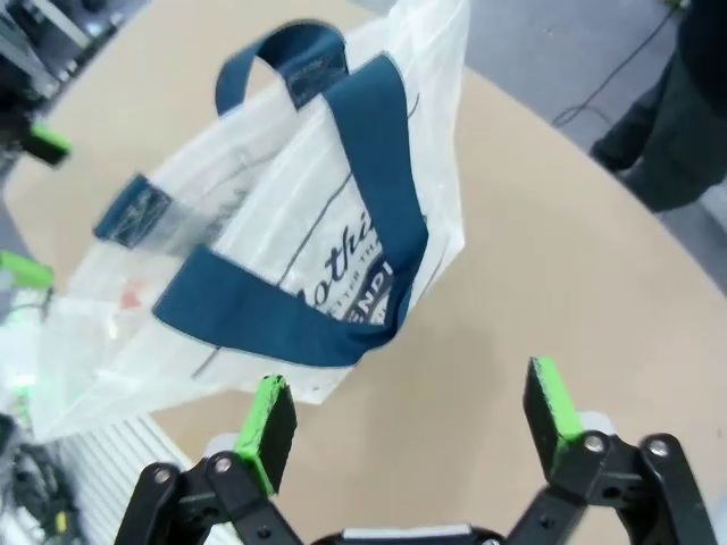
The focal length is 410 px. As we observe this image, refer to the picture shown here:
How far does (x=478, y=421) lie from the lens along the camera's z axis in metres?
0.421

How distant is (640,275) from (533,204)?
16.7 centimetres

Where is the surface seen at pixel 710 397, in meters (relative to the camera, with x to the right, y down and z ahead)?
(0.475, 0.161, 0.405)

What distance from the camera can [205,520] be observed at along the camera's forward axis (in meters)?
0.088

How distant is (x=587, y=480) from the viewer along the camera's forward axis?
0.073 metres

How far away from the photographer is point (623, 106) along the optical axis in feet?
4.501

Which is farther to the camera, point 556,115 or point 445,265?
point 556,115

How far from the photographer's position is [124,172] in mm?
474

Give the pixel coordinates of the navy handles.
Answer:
(364, 169)

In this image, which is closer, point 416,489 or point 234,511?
point 234,511

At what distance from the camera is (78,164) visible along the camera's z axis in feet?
1.579

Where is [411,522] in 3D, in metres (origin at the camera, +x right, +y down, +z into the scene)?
(0.054, 0.273, 0.408)

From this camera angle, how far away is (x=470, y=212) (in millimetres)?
450

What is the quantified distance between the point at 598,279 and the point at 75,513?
2.971 ft

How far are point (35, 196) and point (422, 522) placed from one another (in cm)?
70.2

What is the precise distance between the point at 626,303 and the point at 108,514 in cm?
85.1

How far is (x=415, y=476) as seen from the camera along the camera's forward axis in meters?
0.415

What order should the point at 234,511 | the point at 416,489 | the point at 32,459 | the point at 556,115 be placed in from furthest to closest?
1. the point at 556,115
2. the point at 32,459
3. the point at 416,489
4. the point at 234,511
